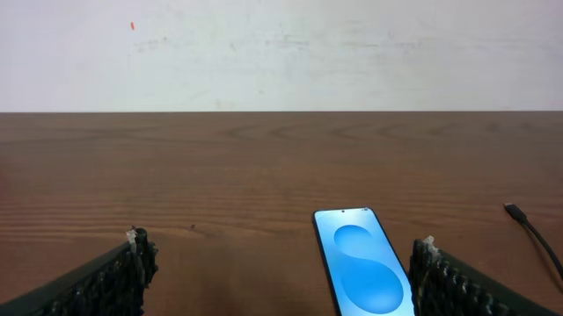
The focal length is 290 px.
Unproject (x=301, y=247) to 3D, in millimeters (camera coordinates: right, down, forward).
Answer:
(18, 96, 304)

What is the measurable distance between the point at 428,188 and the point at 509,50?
1.411ft

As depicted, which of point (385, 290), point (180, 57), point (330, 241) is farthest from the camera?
point (180, 57)

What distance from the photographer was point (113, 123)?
1.780ft

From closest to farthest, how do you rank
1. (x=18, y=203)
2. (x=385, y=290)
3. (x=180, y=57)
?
(x=385, y=290) < (x=18, y=203) < (x=180, y=57)

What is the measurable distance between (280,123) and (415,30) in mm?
323

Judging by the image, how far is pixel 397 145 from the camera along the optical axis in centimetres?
50.5

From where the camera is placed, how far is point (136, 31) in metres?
0.514

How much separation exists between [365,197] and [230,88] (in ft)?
1.170

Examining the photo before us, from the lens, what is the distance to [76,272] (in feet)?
0.232

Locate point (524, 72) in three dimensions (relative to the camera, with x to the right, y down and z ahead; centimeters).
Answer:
(53.3, -19.1, 62.6)

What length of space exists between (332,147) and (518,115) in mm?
489

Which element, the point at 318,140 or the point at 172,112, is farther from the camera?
the point at 172,112

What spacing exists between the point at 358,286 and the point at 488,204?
242 millimetres

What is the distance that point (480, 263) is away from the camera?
294 millimetres

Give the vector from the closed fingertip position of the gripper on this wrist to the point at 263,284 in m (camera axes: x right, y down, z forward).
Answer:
(-0.018, 0.085, 0.171)

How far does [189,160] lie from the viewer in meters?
0.443

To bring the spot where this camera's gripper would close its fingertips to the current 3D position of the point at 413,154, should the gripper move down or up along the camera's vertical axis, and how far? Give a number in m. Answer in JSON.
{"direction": "up", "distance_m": 0.041}

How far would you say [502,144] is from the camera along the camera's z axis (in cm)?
52.4

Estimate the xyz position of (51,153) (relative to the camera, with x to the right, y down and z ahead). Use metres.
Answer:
(-0.369, -0.008, 0.448)

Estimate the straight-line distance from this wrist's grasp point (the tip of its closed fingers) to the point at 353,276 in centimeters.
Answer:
20.0

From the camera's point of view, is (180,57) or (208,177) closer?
(208,177)

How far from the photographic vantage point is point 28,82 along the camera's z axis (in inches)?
21.46

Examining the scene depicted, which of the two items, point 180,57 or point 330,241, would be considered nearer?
point 330,241

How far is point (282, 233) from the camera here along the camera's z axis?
0.321 meters

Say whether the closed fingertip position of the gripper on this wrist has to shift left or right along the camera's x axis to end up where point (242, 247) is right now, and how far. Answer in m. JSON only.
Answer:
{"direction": "left", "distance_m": 0.043}

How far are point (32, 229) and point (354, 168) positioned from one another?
1.345 ft
